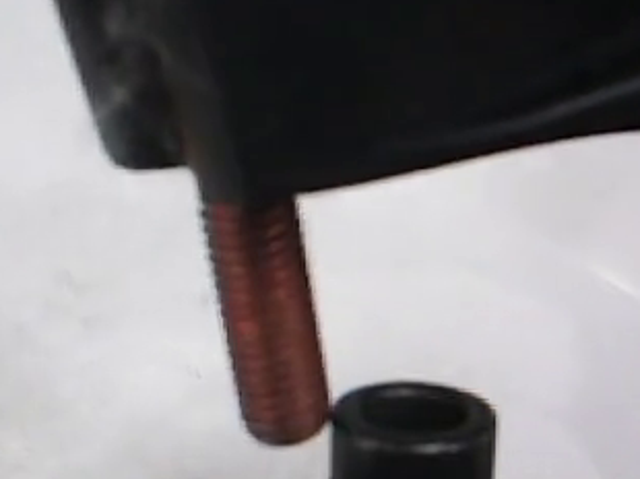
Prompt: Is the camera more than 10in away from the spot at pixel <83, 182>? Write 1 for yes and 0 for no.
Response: 1

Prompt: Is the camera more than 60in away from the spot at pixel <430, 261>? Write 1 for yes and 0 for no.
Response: 0

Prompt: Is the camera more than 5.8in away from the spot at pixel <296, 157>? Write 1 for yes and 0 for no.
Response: 0

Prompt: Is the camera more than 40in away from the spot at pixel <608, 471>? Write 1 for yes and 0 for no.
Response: 0

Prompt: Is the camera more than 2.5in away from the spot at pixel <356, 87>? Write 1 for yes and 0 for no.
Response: 1

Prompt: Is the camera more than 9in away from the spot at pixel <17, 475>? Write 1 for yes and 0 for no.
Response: 1

